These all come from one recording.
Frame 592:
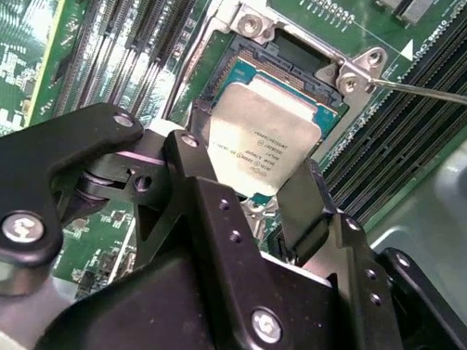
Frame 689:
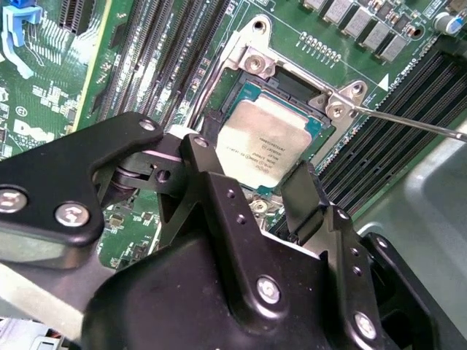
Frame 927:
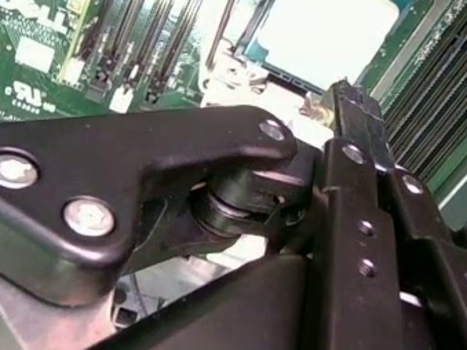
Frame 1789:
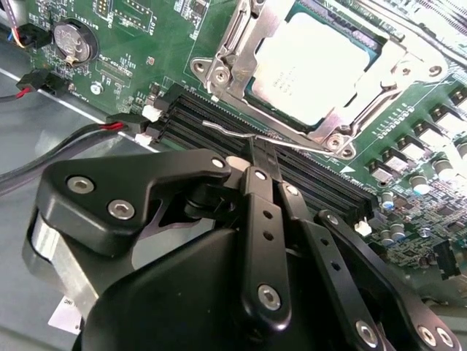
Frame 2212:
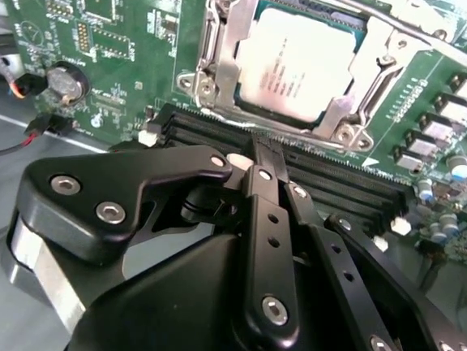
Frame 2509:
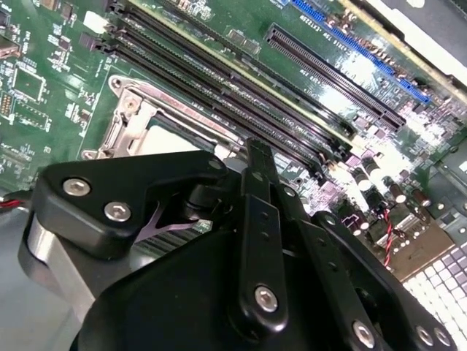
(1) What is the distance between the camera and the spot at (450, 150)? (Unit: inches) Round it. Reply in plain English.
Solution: 7 inches, roughly.
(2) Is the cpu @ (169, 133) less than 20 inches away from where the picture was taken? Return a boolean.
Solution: True
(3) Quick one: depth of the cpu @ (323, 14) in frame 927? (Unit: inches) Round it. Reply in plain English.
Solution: Looks like 8 inches.
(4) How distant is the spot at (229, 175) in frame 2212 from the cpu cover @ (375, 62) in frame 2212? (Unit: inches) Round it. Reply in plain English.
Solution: Straight line: 3 inches.
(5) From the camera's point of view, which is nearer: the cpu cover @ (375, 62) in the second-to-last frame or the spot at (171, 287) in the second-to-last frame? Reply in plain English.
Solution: The spot at (171, 287) in the second-to-last frame is closer to the camera.
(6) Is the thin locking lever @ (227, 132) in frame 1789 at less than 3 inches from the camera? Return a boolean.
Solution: False
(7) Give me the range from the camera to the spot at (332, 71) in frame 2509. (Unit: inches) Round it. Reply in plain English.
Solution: Close to 6 inches.
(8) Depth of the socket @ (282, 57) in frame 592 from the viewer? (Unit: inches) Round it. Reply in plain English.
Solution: Looks like 6 inches.
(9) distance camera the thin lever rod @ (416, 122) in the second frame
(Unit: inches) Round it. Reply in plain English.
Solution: The depth is 4 inches.
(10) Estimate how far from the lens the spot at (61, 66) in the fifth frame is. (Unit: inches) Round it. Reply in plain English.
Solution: The depth is 7 inches.
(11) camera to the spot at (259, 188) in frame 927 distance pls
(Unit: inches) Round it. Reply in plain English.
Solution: The spot at (259, 188) in frame 927 sits about 4 inches away.
